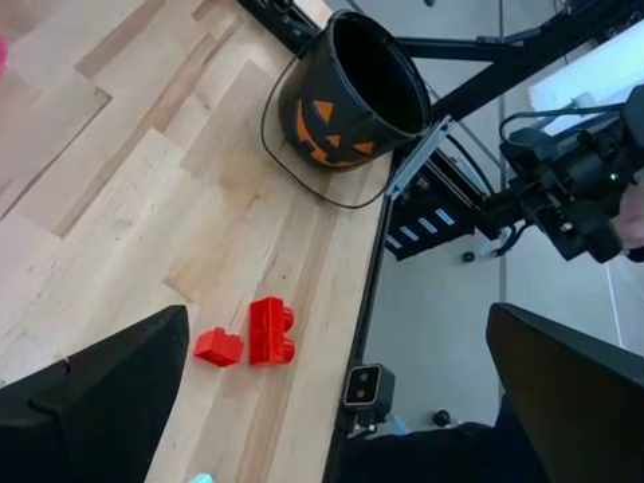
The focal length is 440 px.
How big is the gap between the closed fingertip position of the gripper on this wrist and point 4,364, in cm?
29.9

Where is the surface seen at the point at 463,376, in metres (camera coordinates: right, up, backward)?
(0.676, -0.649, -2.111)

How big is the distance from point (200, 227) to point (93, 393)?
38.5cm

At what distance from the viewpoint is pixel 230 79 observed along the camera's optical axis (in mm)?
542

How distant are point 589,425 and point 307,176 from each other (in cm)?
51.5

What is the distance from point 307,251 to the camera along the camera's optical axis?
527 mm

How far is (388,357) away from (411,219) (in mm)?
1097

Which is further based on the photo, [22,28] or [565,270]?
[565,270]

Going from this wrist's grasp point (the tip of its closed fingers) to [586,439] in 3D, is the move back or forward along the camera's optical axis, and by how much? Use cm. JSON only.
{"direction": "back", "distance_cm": 3.3}

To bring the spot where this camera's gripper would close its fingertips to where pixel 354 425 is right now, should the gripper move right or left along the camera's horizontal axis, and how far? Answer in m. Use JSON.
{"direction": "right", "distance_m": 0.029}

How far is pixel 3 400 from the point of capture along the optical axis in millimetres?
59

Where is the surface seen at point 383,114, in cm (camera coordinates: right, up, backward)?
(8.3, 17.5, -60.6)

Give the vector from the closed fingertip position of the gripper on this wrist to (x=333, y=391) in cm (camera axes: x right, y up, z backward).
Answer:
(0.7, -14.4, -36.6)

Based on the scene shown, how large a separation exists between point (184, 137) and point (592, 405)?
1.496 feet

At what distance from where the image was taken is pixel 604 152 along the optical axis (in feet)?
1.383

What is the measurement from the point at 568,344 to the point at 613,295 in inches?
184.07

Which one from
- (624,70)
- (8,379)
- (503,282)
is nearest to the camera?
(8,379)

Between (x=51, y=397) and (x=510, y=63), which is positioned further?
(x=510, y=63)

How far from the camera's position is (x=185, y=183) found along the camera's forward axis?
444mm

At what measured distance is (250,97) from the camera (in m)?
0.553

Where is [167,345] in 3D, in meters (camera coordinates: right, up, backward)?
(-0.033, -0.022, -0.092)

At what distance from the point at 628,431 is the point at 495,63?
63.2cm

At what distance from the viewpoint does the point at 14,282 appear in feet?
1.023

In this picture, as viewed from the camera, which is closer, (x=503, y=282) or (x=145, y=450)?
(x=145, y=450)

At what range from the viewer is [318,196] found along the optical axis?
572 mm

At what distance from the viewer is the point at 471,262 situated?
256.2 centimetres

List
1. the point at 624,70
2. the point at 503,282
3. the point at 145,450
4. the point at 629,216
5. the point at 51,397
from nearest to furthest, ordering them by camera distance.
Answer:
the point at 51,397, the point at 145,450, the point at 629,216, the point at 503,282, the point at 624,70
